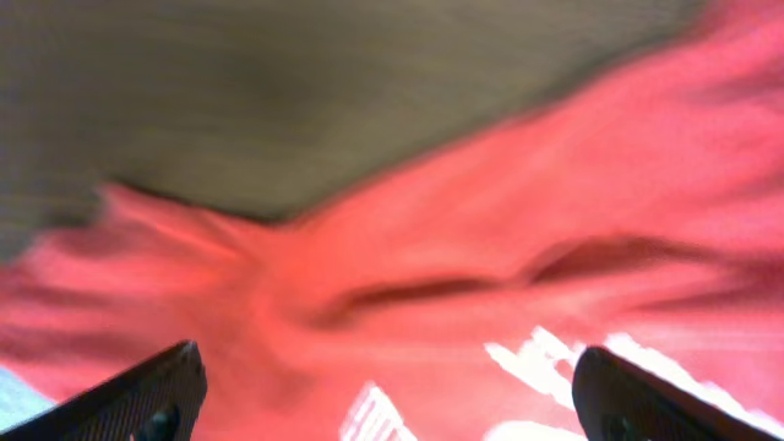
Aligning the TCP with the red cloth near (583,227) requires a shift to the right.
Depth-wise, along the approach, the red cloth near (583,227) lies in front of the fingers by 14 centimeters.
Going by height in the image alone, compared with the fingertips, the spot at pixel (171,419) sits lower.
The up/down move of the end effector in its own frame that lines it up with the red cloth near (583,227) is 3 centimeters down.
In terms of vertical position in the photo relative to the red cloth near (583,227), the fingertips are further down.
